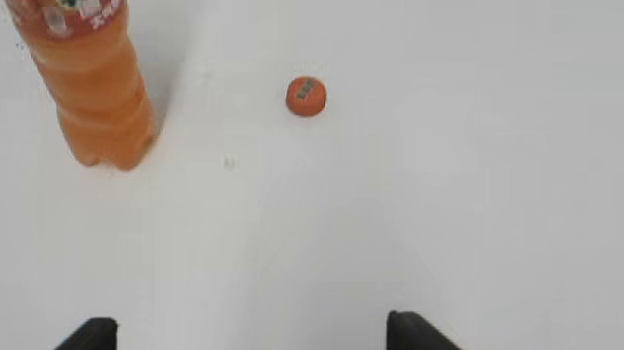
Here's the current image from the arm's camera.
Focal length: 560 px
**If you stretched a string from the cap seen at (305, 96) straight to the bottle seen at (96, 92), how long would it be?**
15.2 cm

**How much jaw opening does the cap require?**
2.9 cm

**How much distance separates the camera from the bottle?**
31.4 cm

